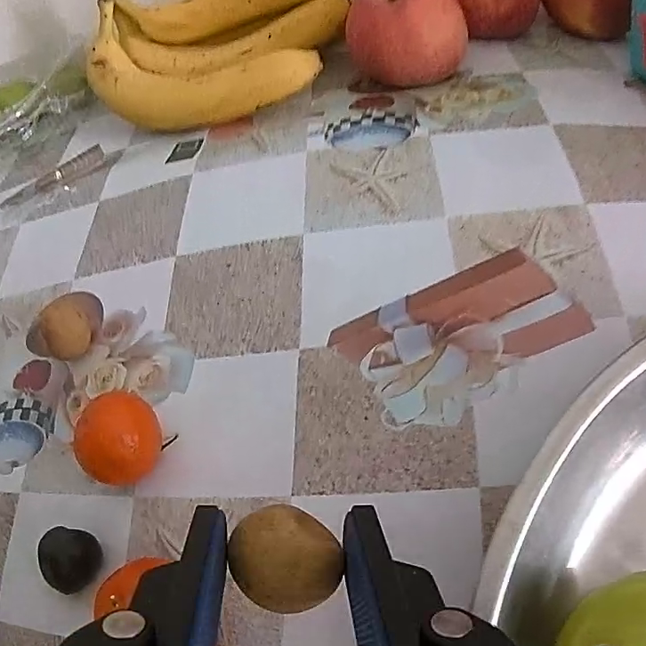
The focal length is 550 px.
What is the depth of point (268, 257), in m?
0.247
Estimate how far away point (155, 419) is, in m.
0.205
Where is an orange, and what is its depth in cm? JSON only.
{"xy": [115, 435], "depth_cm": 19.4}
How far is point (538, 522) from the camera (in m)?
0.136
